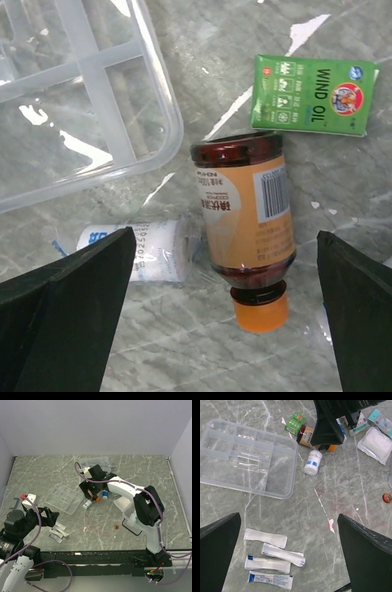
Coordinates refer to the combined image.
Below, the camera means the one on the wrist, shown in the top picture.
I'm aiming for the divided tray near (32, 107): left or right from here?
Left.

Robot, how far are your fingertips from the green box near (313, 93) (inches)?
3.2 inches.

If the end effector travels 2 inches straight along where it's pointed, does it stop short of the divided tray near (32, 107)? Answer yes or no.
Yes.

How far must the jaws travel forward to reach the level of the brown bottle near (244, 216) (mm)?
12 millimetres.

